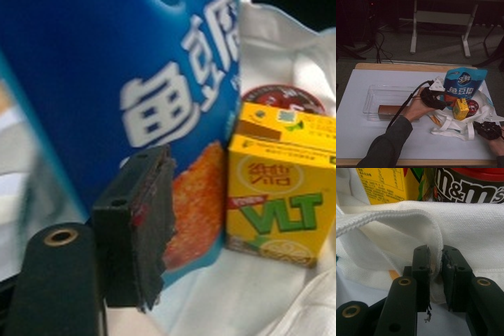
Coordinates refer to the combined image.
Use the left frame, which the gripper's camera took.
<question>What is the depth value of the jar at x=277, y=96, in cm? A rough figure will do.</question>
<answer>That's 24 centimetres.</answer>
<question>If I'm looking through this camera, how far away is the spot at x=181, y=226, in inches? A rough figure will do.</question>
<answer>The spot at x=181, y=226 sits about 8 inches away.</answer>
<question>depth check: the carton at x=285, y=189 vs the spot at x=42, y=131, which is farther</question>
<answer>The farther one is the carton at x=285, y=189.</answer>
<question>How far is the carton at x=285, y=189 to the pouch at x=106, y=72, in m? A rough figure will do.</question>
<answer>~0.11 metres</answer>
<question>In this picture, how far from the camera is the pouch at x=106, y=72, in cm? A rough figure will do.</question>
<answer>12 centimetres from the camera.</answer>
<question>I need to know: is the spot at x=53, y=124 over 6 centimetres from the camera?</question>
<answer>yes</answer>
